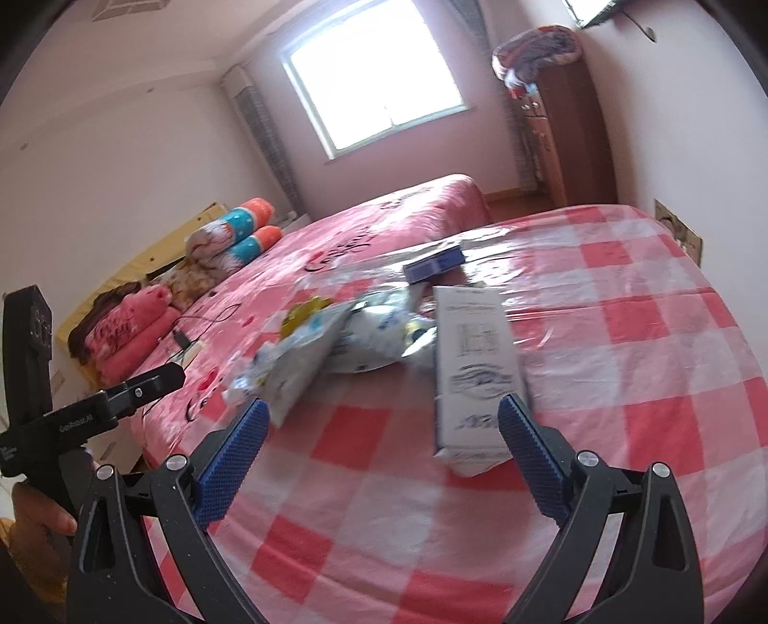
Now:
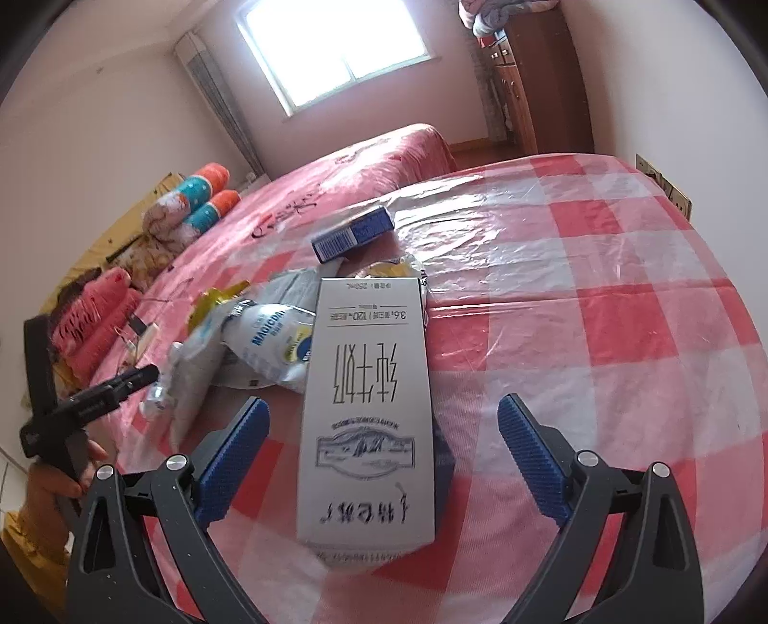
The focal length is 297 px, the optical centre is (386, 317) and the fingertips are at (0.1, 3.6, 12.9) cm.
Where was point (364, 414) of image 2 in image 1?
[480, 362]
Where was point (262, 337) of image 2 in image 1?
[386, 325]
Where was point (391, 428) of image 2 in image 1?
[498, 369]
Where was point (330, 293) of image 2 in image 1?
[445, 294]
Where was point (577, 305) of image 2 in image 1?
[601, 310]
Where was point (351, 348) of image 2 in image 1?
[466, 325]
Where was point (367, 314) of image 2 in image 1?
[473, 307]
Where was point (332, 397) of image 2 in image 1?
[458, 352]
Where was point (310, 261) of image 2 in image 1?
[392, 286]
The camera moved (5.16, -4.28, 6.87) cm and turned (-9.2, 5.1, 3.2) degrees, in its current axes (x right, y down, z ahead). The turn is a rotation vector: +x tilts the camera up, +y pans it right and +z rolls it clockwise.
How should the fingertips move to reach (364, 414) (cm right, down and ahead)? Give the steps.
Match in image 1: (480, 362)
Lens distortion: small
With the camera's turn undone = (480, 362) rotated by (9.2, -5.1, -3.2) degrees = (452, 309)
Disparity in y = 309 - 414 = -105 px
Pixels from centre = 309 - 317 = -8 px
Depth = (focal length · move down - pixels from centre · move ahead) / disparity = (297 · (-4.28) - (-8) · 6.87) / (-105) = (-1271.16 - (-54.96)) / (-105) = -1216.2 / (-105) = 11.6 cm
Right of the camera ≈ -0.9 cm
Down from the camera ≈ 4.0 cm
Offset = (right, down, depth) - fingertips = (-0.9, 4.0, 11.6) - (0.1, 3.6, 12.9) = (-1.0, 0.4, -1.3) cm
Is that point where the fingertips would close? yes
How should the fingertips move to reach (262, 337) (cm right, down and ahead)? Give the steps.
Match in image 1: (386, 325)
Lens distortion: too large to triangulate
Estimated depth ≈ 16.4 cm
Right of the camera ≈ -7.3 cm
Down from the camera ≈ 1.2 cm
Offset = (right, down, depth) - fingertips = (-7.3, 1.2, 16.4) - (0.1, 3.6, 12.9) = (-7.4, -2.4, 3.5) cm
Is that point where the fingertips would close? no
